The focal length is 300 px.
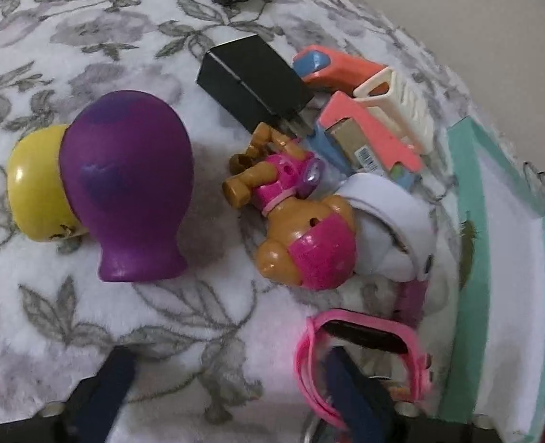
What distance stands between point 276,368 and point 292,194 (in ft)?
0.253

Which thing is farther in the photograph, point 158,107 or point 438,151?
point 438,151

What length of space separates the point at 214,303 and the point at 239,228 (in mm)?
37

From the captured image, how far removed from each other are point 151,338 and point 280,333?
5.7cm

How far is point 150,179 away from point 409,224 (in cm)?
10.3

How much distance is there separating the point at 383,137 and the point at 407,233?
7.0 centimetres

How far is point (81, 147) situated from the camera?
0.234 ft

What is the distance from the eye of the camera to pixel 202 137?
145 millimetres

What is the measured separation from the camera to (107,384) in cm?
7.2

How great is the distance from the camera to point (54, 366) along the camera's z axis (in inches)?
3.38

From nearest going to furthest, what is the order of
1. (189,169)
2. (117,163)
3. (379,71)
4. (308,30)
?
(117,163), (189,169), (379,71), (308,30)

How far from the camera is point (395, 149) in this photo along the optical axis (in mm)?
164

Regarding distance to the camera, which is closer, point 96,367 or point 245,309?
point 96,367

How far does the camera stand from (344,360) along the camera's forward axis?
0.309 ft

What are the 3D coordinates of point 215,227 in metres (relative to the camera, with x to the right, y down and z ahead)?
(-0.026, 0.002, 0.132)

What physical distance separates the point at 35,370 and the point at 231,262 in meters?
0.101

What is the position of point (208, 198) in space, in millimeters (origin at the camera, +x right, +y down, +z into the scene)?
(-29, -11, 135)

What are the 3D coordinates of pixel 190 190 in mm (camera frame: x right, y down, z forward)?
(-28, -11, 100)

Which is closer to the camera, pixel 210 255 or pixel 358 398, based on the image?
pixel 358 398

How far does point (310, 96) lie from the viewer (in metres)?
0.151

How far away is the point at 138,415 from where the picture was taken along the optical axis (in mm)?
92

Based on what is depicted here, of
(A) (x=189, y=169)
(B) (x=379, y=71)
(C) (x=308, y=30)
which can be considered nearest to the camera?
(A) (x=189, y=169)

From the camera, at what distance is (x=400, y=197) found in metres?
0.122
